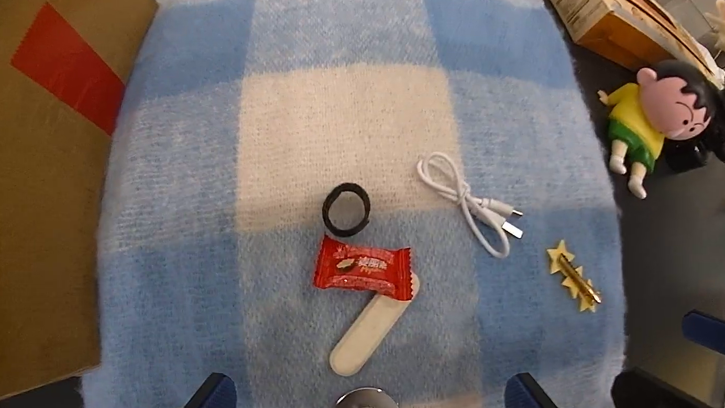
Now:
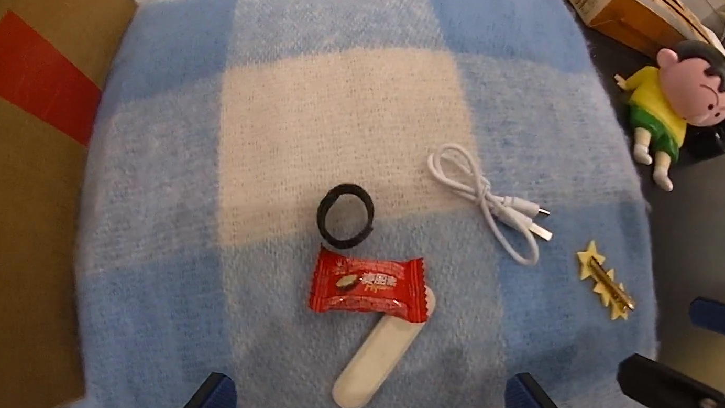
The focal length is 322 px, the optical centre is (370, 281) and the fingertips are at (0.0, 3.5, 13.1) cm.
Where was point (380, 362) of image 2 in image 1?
[371, 334]
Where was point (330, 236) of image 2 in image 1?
[332, 226]
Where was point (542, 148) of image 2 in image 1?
[520, 157]
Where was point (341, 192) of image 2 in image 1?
[343, 190]
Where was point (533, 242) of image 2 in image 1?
[505, 239]
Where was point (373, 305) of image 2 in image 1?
[367, 284]
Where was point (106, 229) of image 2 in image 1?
[131, 213]
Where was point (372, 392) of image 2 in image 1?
[363, 361]
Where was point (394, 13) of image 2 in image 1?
[396, 31]
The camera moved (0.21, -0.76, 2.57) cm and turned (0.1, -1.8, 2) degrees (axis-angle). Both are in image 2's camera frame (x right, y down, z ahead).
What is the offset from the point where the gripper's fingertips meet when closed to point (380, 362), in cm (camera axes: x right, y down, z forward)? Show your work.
Match in image 1: (371, 334)
Lens distortion: small
With the camera's turn undone = (371, 334) rotated by (-0.1, 1.8, -2) degrees = (383, 334)
Shift in y = 334 − 362 = -28 px
Pixels from centre = 334 − 281 = 53 px
Depth = (focal length × move down − pixels from centre × move ahead) / shift = (322 × (-0.76) − 53 × 2.57) / (-28) = (-244.72 − 136.21) / (-28) = -380.93 / (-28) = 13.6 cm
Right of the camera = (x − centre x) × depth / focal length = (380 − 370) × 13.6 / 322 = 0.4 cm
Down from the camera = (y − centre y) × depth / focal length = (362 − 281) × 13.6 / 322 = 3.4 cm
Offset = (right, down, depth) − fingertips = (0.4, 3.4, 13.6) − (0.0, 3.5, 13.1) = (0.4, -0.1, 0.5) cm
Between the fingers? maybe
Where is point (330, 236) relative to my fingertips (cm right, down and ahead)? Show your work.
Match in image 1: (332, 226)
Lens distortion: too large to triangulate
Depth ≈ 13.0 cm
Right of the camera = (x − centre x) × depth / focal length = (330 − 370) × 13.0 / 322 = -1.6 cm
Down from the camera = (y − centre y) × depth / focal length = (236 − 281) × 13.0 / 322 = -1.8 cm
Offset = (right, down, depth) − fingertips = (-1.6, -1.8, 13.0) − (0.0, 3.5, 13.1) = (-1.6, -5.3, -0.1) cm
Between the fingers? no
